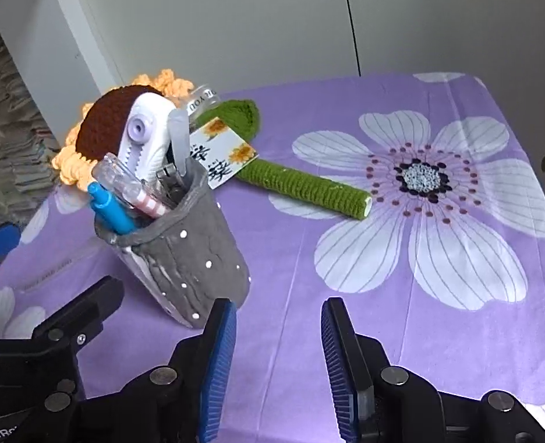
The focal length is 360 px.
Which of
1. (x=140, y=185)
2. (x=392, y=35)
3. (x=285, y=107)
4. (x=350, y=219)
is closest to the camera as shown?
(x=140, y=185)

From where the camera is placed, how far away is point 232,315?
0.12 m

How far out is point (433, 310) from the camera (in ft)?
0.67

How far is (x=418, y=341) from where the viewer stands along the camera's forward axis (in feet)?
0.64

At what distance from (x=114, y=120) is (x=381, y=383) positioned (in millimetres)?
399

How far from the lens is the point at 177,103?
383 mm

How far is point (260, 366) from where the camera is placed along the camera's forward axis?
0.21 meters

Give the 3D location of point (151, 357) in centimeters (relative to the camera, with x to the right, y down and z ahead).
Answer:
(-8.6, 9.6, 23.2)

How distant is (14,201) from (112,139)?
1269mm

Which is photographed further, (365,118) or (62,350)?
(365,118)

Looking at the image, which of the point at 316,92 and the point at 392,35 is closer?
the point at 316,92

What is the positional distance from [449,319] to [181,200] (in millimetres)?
173

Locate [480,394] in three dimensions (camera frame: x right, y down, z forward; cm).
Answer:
(11.5, 9.7, 15.9)

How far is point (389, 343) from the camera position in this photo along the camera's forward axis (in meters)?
0.20

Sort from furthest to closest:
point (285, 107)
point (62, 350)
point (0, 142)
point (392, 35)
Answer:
point (0, 142) → point (392, 35) → point (285, 107) → point (62, 350)

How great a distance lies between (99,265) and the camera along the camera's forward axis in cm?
31.3

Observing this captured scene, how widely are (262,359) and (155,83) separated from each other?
40.5cm

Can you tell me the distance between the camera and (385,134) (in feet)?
1.12

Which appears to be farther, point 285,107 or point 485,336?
point 285,107

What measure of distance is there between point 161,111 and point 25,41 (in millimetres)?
768

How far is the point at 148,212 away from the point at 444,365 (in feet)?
0.60

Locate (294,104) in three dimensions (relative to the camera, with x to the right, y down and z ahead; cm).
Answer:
(2.7, -14.5, 42.9)

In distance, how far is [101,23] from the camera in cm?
63.3
